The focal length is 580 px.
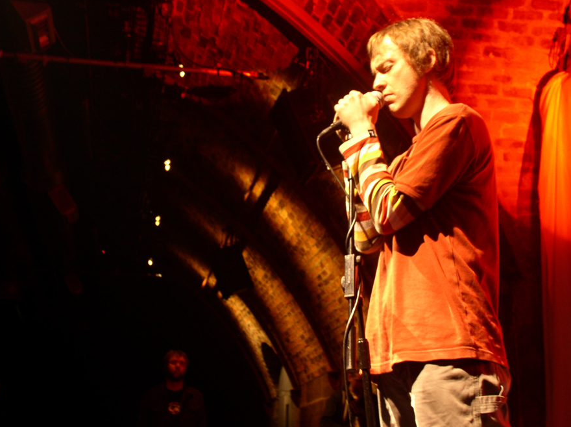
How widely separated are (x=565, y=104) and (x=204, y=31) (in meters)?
3.98

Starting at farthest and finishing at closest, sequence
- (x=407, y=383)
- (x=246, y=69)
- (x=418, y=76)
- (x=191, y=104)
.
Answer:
(x=191, y=104)
(x=246, y=69)
(x=418, y=76)
(x=407, y=383)

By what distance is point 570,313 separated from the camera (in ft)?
11.8

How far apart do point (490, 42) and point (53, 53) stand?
454 cm

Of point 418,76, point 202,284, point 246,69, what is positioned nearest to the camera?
point 418,76

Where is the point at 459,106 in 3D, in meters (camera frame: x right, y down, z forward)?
(0.51, -0.31, 1.69)

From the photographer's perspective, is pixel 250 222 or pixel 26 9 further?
pixel 250 222

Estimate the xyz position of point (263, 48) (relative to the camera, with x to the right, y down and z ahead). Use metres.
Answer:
(-0.24, -1.74, 6.15)

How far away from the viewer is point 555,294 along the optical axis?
3.73m

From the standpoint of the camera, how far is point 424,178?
153 cm

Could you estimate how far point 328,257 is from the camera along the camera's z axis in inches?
288

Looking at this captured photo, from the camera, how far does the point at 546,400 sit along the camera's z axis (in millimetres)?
3709

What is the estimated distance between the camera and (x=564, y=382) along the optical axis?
356 cm

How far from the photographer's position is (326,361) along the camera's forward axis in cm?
830

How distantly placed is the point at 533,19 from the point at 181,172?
6.61m

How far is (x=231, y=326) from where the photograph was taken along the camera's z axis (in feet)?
47.1

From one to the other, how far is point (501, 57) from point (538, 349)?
7.05 ft

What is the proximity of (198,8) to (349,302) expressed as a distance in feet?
17.1

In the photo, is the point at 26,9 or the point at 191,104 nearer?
the point at 26,9

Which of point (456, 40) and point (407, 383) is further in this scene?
point (456, 40)

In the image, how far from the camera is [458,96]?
4307mm

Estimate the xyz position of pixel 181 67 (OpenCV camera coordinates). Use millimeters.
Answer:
(-1032, -1445, 5791)

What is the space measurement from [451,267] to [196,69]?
15.9 ft
